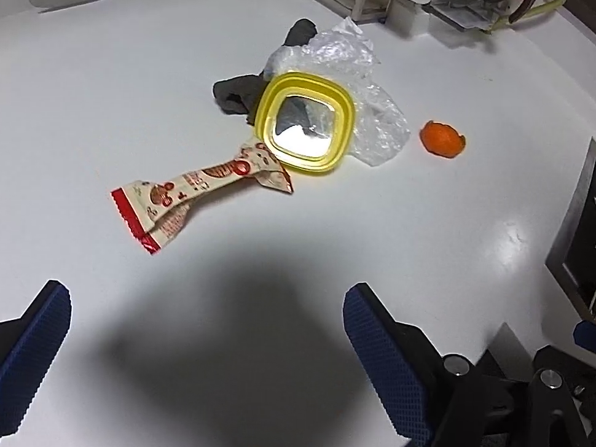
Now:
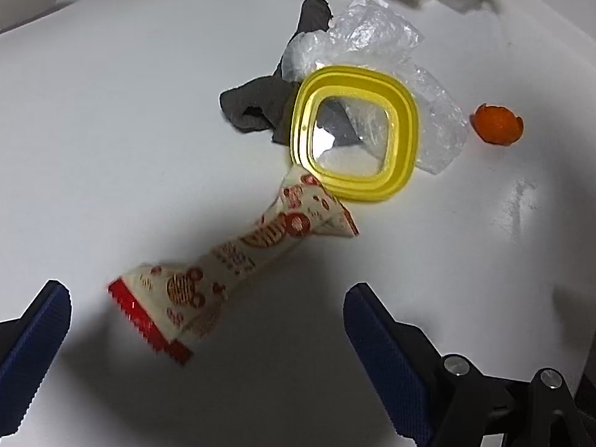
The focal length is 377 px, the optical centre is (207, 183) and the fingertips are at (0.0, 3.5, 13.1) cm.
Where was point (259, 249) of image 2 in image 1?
[213, 177]
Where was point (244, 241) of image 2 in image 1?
[204, 171]
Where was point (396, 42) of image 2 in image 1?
[353, 61]
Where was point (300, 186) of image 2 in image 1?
[252, 148]
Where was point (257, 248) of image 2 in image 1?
[212, 177]
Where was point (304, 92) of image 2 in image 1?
[272, 88]
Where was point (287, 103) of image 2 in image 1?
[259, 95]
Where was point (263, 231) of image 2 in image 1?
[219, 168]
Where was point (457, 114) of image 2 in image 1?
[401, 124]
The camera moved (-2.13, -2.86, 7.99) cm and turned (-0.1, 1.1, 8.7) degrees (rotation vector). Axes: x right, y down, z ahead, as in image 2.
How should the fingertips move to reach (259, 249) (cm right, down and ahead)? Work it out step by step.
Same point in image 1: (213, 177)
Lens distortion: small
Without the rotation = (213, 177) rotated by (0.1, -1.1, -8.7) degrees = (205, 176)
Parallax in y = 176 - 249 = -73 px
Pixels from centre = 176 - 183 = -7 px
Depth = (focal length · move down - pixels from centre · move ahead) / parallax = (377 · (-2.86) - (-7) · 7.99) / (-73) = (-1078.22 - (-55.93)) / (-73) = -1022.29 / (-73) = 14.0 cm
Right of the camera = (x - centre x) · depth / focal length = (259 - 207) · 14.0 / 377 = 1.9 cm
Down from the camera = (y - centre y) · depth / focal length = (249 - 183) · 14.0 / 377 = 2.5 cm
Offset = (right, down, depth) - fingertips = (1.9, 2.5, 14.0) - (0.0, 3.5, 13.1) = (1.9, -1.0, 0.9) cm
Between the fingers? maybe
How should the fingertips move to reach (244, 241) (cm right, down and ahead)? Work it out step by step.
Same point in image 1: (204, 171)
Lens distortion: small
Without the rotation = (204, 171) rotated by (0.1, -1.1, -8.7) degrees = (195, 171)
Parallax in y = 171 - 241 = -70 px
Pixels from centre = 171 - 183 = -12 px
Depth = (focal length · move down - pixels from centre · move ahead) / parallax = (377 · (-2.86) - (-12) · 7.99) / (-70) = (-1078.22 - (-95.88)) / (-70) = -982.34 / (-70) = 14.0 cm
Right of the camera = (x - centre x) · depth / focal length = (244 - 207) · 14.0 / 377 = 1.4 cm
Down from the camera = (y - centre y) · depth / focal length = (241 - 183) · 14.0 / 377 = 2.2 cm
Offset = (right, down, depth) - fingertips = (1.4, 2.2, 14.0) - (0.0, 3.5, 13.1) = (1.4, -1.3, 0.9) cm
Between the fingers? maybe
